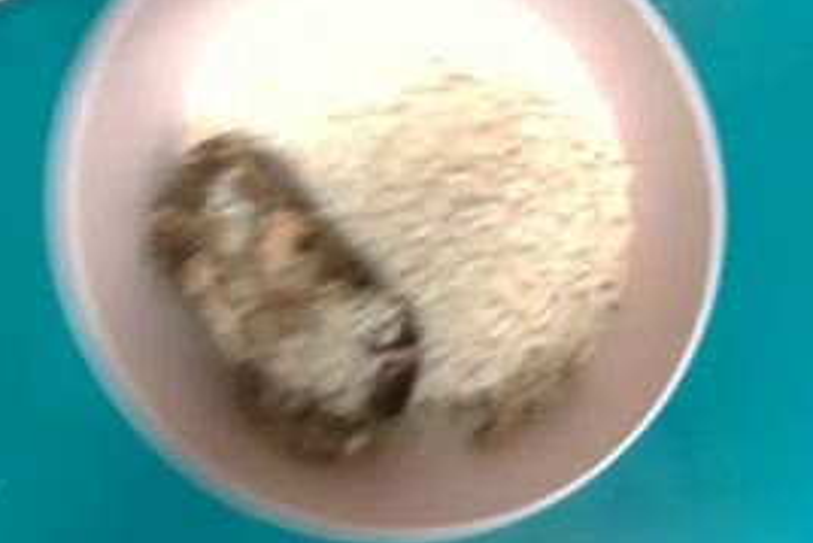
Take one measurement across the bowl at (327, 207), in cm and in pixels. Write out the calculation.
Actual size ≈ 12.1 cm
Opposite edges: (50, 207), (723, 207)
Size in the image = 723 − 50 = 673 px
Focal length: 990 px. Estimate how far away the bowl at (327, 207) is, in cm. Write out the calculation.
Distance = focal length × actual size / size in the image = 990 × 12.1 / 673 = 17.8 cm
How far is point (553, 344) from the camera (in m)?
0.213
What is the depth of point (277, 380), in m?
0.205
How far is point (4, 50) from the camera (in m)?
0.210
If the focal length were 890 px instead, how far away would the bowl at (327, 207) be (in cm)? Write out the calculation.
Distance = focal length × actual size / size in the image = 890 × 12.1 / 673 = 16.0 cm
